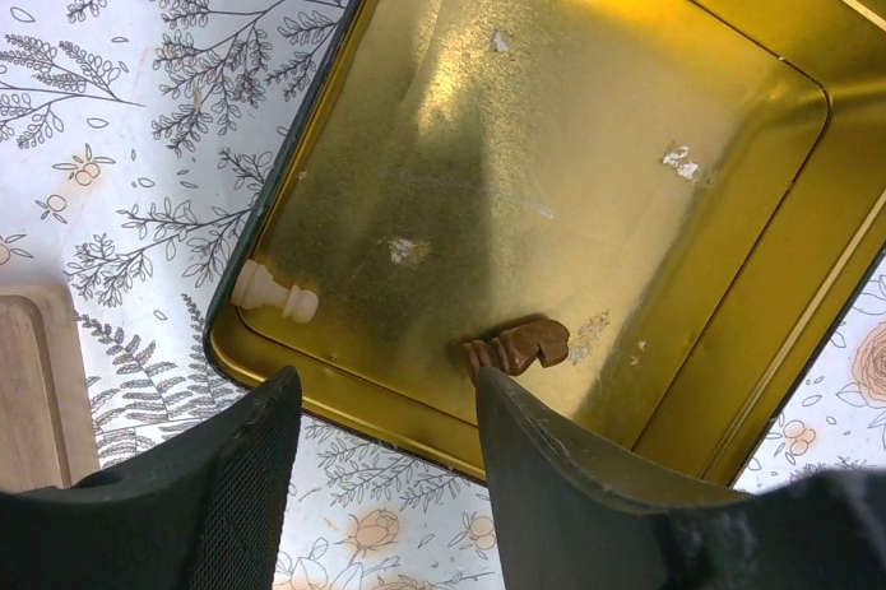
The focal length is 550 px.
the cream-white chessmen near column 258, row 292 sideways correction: left 4.5 cm
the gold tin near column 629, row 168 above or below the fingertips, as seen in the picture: above
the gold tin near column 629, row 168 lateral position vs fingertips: right 8.6 cm
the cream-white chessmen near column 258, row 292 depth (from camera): 18.7 cm
